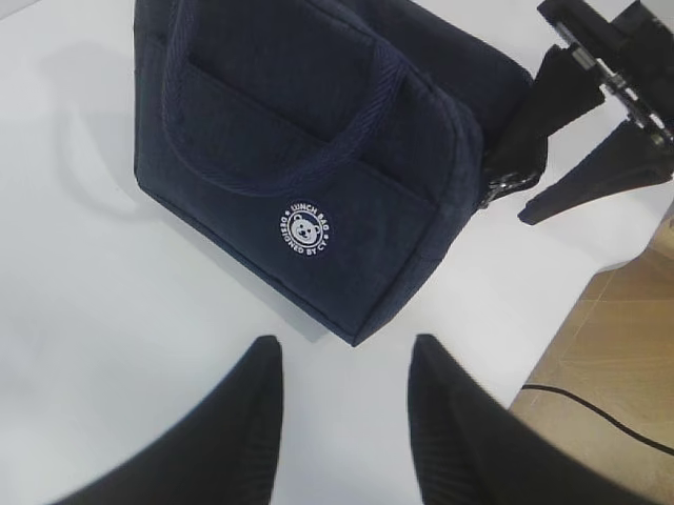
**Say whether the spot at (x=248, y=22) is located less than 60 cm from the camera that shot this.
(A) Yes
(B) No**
A

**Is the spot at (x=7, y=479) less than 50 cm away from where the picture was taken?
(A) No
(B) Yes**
B

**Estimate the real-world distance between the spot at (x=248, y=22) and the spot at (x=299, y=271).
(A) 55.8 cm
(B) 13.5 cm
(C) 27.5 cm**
B

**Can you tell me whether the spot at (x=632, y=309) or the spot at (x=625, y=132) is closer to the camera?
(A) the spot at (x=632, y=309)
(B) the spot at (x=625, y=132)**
B

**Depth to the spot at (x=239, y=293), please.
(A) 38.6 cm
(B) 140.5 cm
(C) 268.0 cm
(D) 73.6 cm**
A

